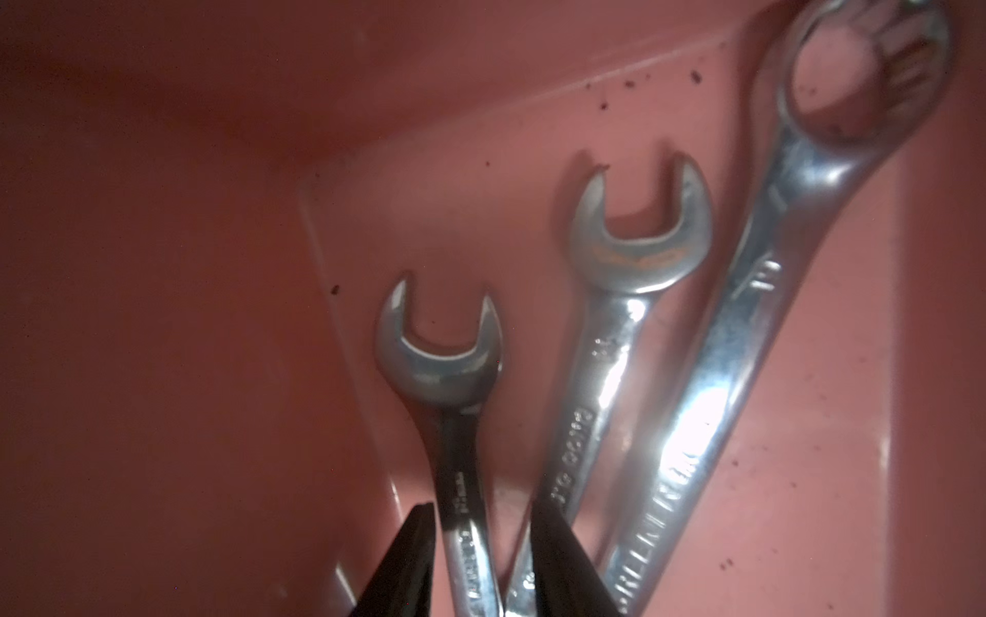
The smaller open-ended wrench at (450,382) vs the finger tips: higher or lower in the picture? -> In the picture, the smaller open-ended wrench at (450,382) appears higher than the finger tips.
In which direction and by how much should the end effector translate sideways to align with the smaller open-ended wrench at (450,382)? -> 0.010 m to the left to line up with the smaller open-ended wrench at (450,382).
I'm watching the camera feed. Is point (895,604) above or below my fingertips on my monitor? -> In the camera image, point (895,604) is below the fingertips.
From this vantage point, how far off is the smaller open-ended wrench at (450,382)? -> The depth is 0.092 m.
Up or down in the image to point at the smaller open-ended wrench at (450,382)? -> Move up in the image.
